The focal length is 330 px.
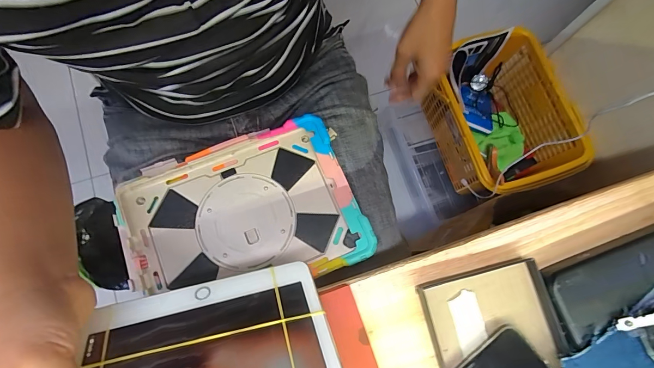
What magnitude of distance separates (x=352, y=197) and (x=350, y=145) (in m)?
0.074

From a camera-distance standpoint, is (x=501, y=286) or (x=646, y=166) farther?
(x=646, y=166)

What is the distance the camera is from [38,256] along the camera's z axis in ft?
0.726

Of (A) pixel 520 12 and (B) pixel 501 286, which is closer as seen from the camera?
(B) pixel 501 286

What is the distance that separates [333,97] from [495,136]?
0.554 meters

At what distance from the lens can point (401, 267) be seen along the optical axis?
0.906 feet

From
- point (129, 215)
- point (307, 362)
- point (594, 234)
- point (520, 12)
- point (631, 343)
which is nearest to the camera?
point (307, 362)

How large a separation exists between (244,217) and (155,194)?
0.353 feet

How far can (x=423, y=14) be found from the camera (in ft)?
1.281

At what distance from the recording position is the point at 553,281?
260 mm

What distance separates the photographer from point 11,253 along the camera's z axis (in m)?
0.215

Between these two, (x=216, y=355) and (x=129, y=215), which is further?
(x=129, y=215)

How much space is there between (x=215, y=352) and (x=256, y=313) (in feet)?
0.796

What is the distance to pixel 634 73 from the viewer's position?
58.7cm

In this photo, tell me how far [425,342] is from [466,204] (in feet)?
2.243

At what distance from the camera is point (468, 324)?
26.6 cm

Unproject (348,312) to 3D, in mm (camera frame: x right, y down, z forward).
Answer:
(17, 101, 261)

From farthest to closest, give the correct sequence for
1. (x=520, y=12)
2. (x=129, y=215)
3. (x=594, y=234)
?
(x=520, y=12), (x=129, y=215), (x=594, y=234)

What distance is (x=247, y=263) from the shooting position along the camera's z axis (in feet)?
1.231

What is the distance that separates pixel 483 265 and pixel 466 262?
0.014m

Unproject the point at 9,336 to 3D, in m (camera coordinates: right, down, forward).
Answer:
(-0.168, 0.081, 0.175)

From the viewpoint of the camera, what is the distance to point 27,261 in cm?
21.5

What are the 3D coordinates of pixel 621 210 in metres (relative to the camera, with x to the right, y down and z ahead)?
(0.264, 0.024, 0.296)
